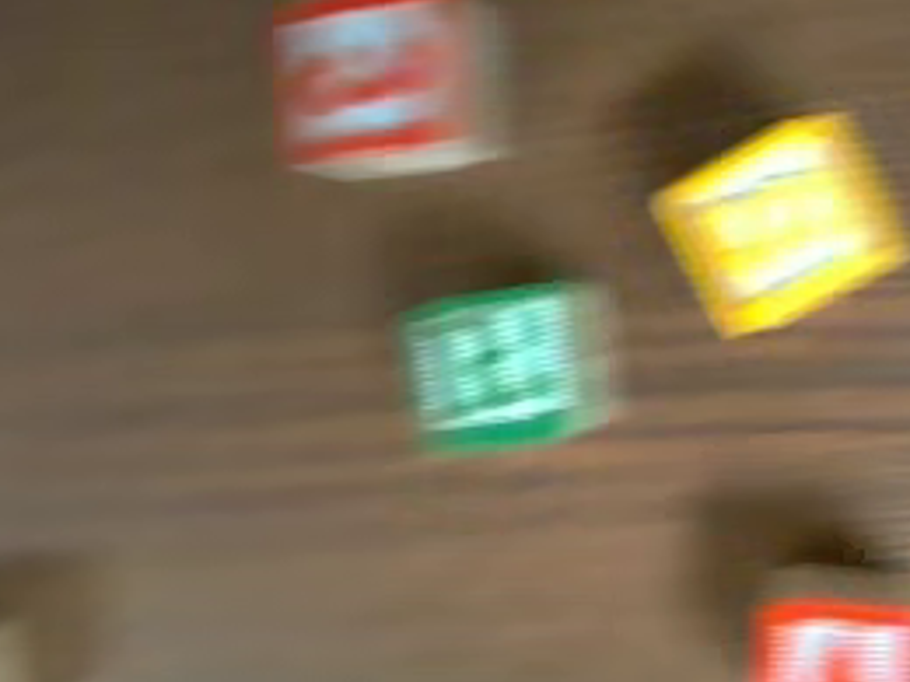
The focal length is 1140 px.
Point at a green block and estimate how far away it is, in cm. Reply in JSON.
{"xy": [505, 347], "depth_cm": 22.3}
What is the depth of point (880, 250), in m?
0.21
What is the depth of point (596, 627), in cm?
26.2
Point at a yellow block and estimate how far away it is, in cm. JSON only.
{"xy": [785, 229], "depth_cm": 20.9}
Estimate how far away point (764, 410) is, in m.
0.25
